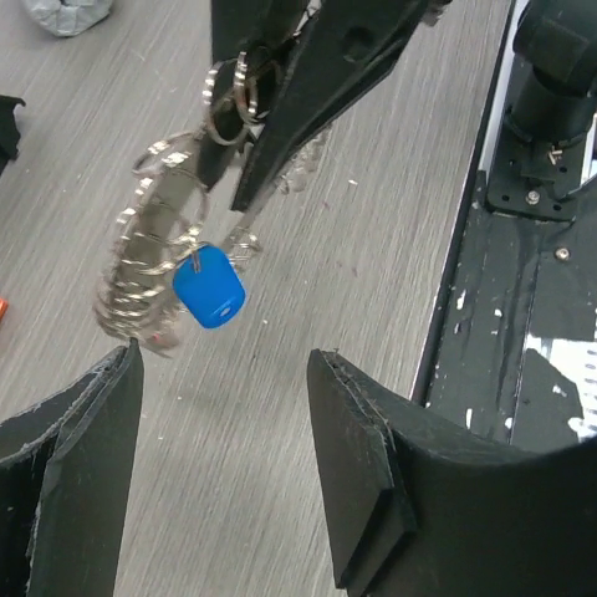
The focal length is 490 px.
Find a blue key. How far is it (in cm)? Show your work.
Position in the image: (209, 289)
Opposite edges: (186, 306), (233, 269)
Size in the image = √((233 − 186)² + (306 − 269)²) = 60 px
True size ≈ 2.2 cm
Depth = focal length × true size ÷ size in the image = 490 × 2.2 ÷ 60 = 18.0 cm
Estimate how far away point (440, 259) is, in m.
0.412
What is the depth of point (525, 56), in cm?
35.9
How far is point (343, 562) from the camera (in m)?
0.106
